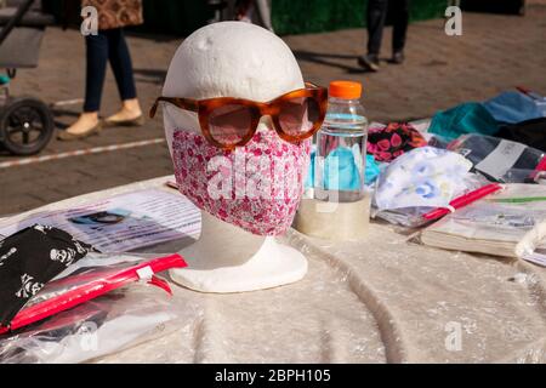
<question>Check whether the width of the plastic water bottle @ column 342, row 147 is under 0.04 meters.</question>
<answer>Nope</answer>
